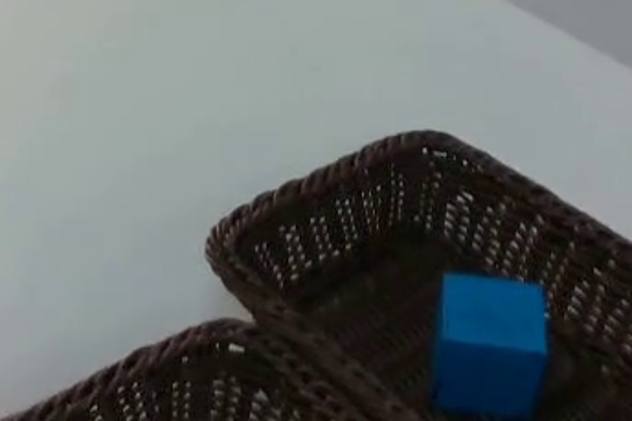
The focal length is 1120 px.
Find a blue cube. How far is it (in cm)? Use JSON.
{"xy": [491, 324], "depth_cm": 54.7}
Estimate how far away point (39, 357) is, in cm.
61.7
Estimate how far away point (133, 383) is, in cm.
53.0
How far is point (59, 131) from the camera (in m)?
0.784
